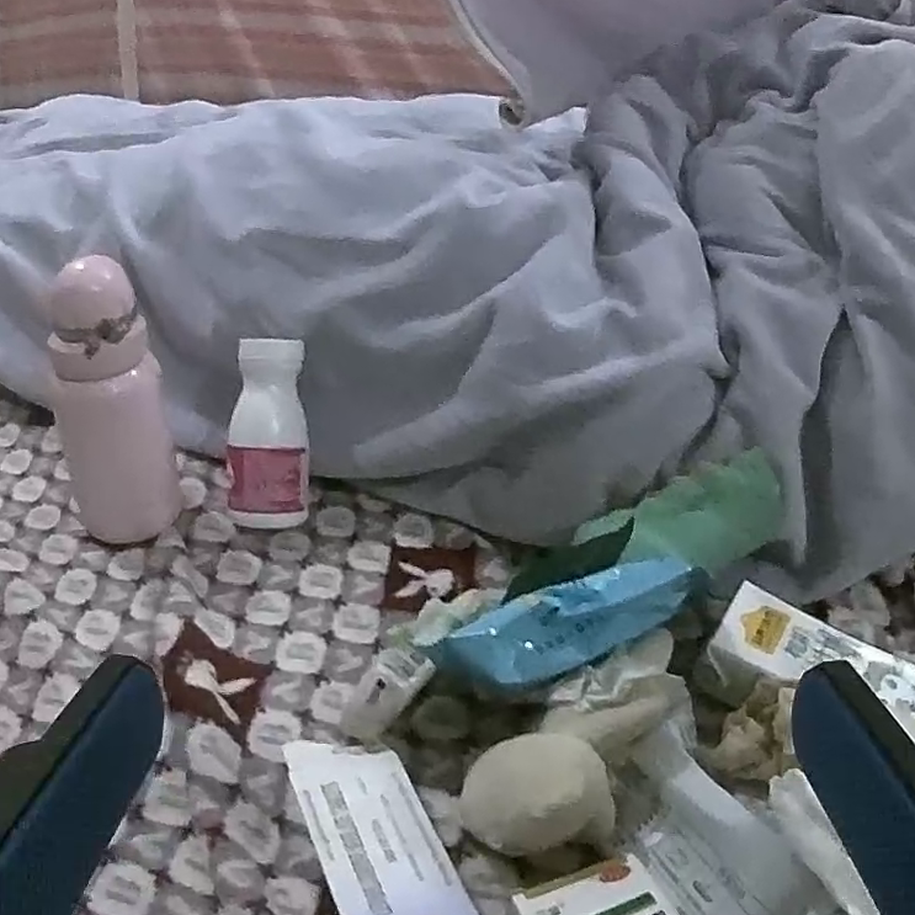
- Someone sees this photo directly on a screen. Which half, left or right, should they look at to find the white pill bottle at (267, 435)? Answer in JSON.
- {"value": "left"}
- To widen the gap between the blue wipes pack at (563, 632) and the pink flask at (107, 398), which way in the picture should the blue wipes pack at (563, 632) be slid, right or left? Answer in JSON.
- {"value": "right"}
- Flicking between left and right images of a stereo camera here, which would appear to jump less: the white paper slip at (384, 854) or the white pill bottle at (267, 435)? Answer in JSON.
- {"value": "the white pill bottle"}
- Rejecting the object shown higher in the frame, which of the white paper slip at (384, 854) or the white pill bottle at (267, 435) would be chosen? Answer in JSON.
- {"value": "the white paper slip"}
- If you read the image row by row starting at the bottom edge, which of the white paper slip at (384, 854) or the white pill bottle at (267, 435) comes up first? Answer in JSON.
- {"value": "the white paper slip"}
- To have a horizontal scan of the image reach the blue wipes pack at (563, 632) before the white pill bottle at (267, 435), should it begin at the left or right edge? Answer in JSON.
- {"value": "right"}
